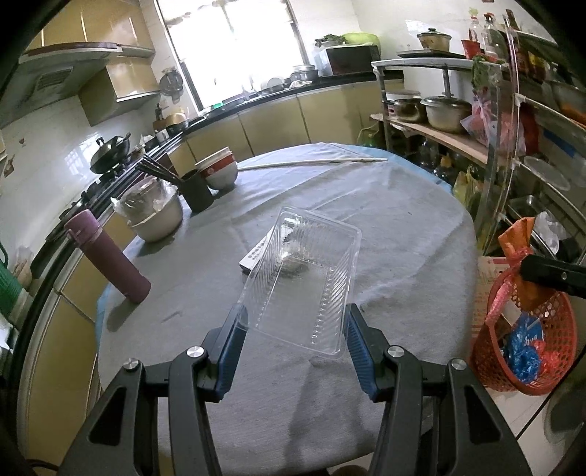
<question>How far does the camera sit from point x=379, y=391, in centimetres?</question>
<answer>6.1 centimetres</answer>
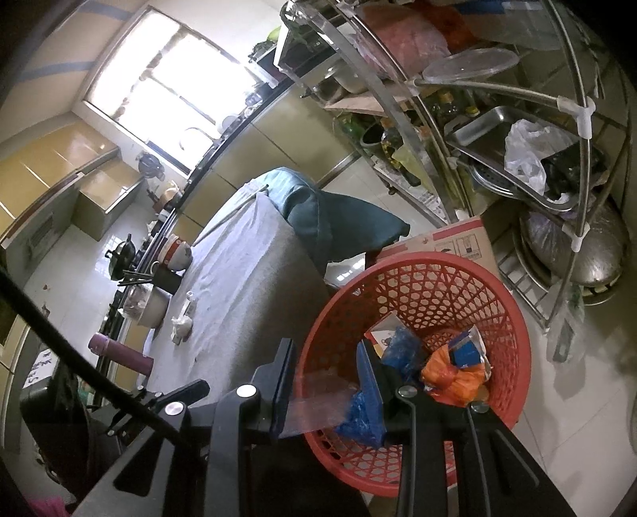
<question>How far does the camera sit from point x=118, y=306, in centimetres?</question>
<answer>96.0 centimetres</answer>
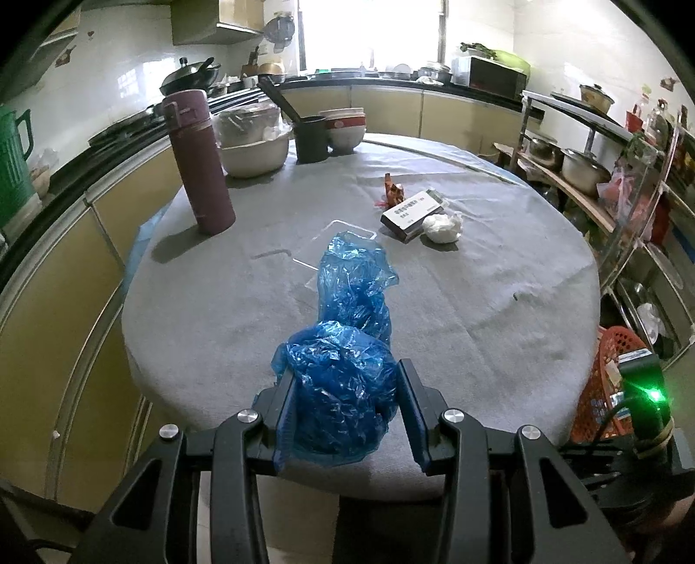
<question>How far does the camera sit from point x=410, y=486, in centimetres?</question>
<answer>15.9 centimetres</answer>
